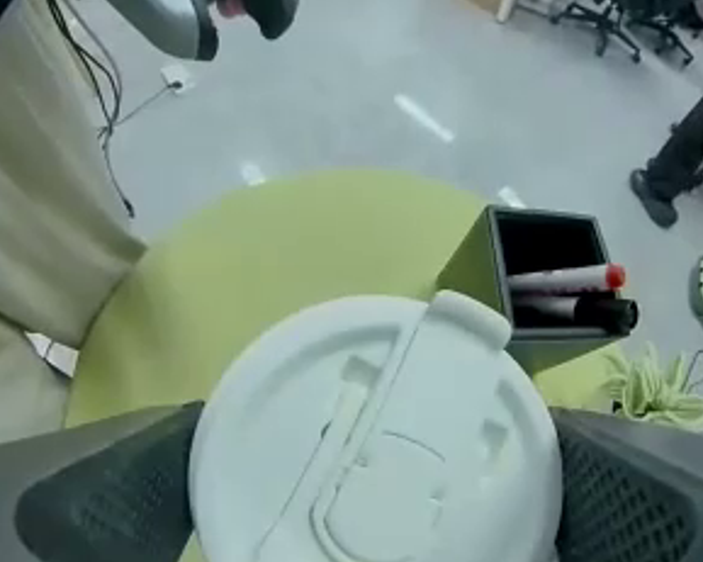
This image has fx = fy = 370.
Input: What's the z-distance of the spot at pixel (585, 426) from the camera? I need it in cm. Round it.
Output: About 7 centimeters.
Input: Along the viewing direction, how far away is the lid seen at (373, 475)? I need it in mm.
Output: About 66 millimeters.
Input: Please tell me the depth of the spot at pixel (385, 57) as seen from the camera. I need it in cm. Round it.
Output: About 157 centimeters.
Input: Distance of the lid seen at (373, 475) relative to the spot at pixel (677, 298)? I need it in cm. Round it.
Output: About 161 centimeters.
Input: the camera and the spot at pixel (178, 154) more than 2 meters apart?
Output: No.
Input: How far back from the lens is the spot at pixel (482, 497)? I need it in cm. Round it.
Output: About 7 centimeters.
